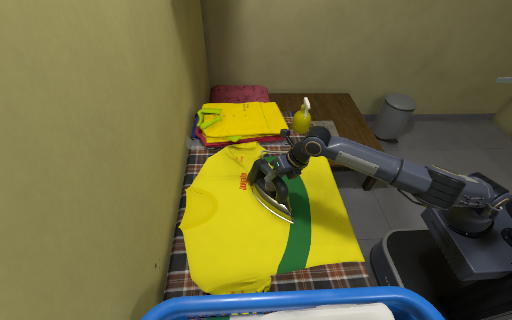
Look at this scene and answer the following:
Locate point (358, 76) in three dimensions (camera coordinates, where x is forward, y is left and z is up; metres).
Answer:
(2.068, -0.873, 0.711)

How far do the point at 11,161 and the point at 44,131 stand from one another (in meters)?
0.055

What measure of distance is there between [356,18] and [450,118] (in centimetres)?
157.5

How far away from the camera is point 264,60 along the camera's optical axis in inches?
75.29

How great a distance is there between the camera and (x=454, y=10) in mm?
1740

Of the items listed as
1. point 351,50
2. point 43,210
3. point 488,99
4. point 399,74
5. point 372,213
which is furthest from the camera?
point 488,99

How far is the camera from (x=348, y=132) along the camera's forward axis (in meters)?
1.787

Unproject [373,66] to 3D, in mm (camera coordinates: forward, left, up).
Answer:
(2011, -973, 774)

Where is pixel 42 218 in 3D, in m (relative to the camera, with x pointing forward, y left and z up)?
(0.277, 0.243, -0.067)

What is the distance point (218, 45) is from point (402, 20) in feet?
4.441

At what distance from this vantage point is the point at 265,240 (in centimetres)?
78.5

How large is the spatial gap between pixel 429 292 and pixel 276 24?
5.939ft

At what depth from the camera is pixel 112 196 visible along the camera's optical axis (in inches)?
17.01

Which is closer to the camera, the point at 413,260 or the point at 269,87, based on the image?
the point at 413,260

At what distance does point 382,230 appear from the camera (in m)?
1.604

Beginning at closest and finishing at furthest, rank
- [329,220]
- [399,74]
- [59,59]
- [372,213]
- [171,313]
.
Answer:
[59,59] → [171,313] → [329,220] → [372,213] → [399,74]

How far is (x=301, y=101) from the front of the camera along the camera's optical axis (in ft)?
6.709

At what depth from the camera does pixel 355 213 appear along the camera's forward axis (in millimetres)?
1685

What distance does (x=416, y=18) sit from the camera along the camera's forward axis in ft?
5.780

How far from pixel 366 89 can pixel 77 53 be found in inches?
88.76

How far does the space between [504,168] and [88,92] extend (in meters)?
2.890

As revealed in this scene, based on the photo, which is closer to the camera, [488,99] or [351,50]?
[351,50]

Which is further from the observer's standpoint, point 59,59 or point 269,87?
point 269,87
